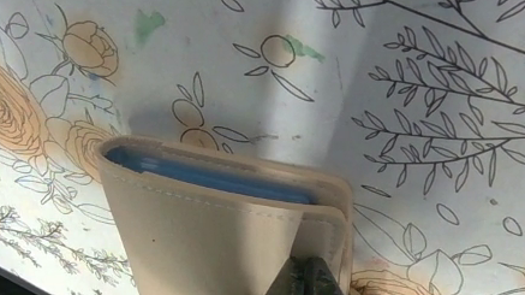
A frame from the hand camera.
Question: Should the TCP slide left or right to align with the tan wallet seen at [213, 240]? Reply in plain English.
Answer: For alignment with the tan wallet seen at [213, 240], the direction of travel is left.

